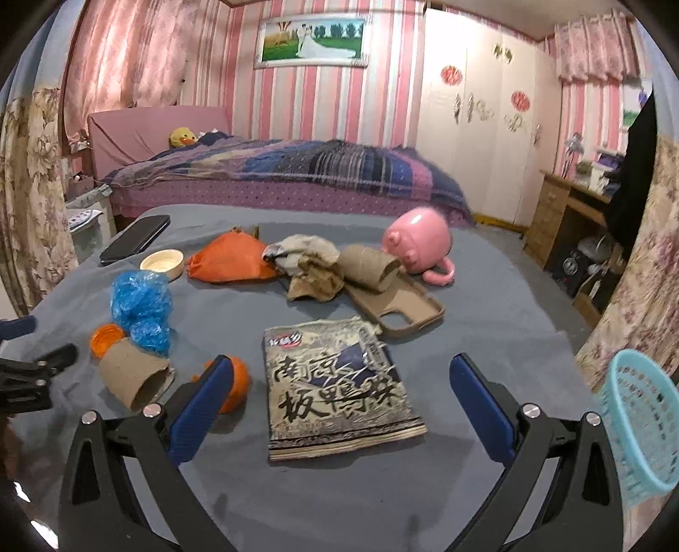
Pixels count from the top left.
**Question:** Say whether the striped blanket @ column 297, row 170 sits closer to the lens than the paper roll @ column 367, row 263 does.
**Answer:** No

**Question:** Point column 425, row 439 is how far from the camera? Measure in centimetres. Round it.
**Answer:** 14 cm

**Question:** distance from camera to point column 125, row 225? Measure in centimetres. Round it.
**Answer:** 125 cm

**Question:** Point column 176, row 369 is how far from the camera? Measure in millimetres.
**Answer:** 169 mm

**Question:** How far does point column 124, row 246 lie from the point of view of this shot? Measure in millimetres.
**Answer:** 304 mm

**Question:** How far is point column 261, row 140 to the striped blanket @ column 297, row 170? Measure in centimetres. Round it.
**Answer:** 197 cm

